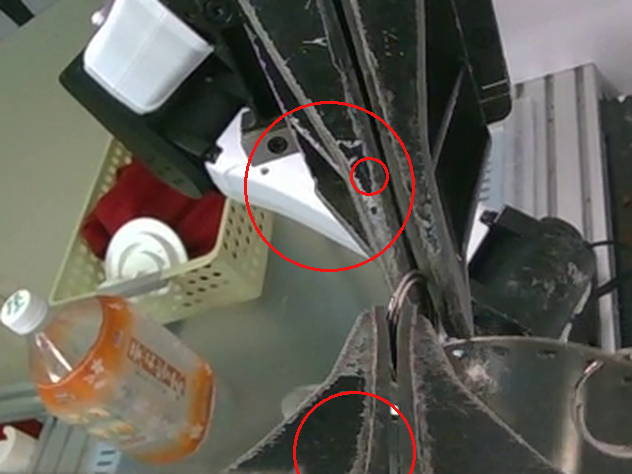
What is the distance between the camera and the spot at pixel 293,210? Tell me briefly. Roughly 20.7 inches from the viewpoint.
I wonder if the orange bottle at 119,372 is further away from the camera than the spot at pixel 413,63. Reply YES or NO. YES
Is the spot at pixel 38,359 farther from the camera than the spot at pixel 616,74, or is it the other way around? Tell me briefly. That would be the spot at pixel 616,74.
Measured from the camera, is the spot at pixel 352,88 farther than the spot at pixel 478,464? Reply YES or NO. YES
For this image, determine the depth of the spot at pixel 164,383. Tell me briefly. It's 25.8 inches away.
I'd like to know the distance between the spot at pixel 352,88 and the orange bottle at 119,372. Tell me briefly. approx 19.6 inches
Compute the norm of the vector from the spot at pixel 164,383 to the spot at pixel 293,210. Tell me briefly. About 8.6 inches apart.
